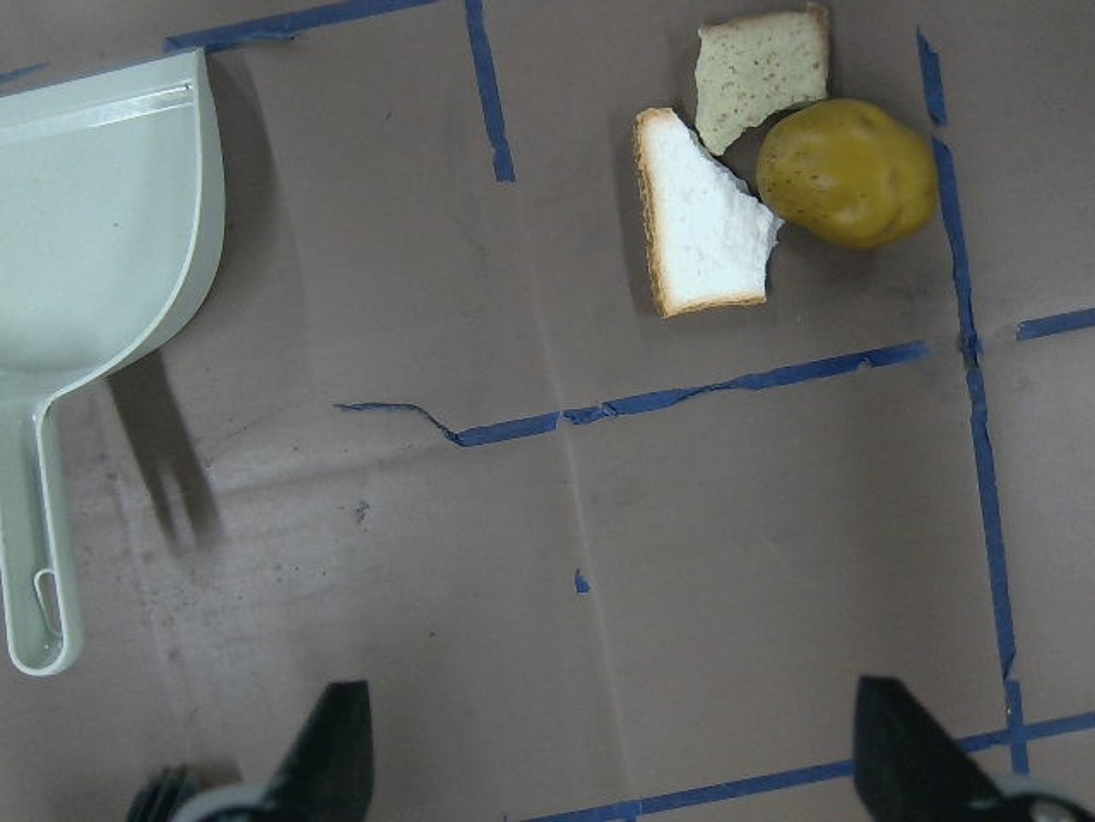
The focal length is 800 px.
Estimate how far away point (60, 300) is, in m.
0.44
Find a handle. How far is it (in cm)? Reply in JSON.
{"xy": [43, 624], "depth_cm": 37.8}
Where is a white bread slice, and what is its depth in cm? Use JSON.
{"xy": [709, 232], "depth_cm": 42.3}
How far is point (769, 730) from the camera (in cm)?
47.0
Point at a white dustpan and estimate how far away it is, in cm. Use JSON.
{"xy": [112, 172], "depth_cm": 43.1}
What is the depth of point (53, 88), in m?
0.42
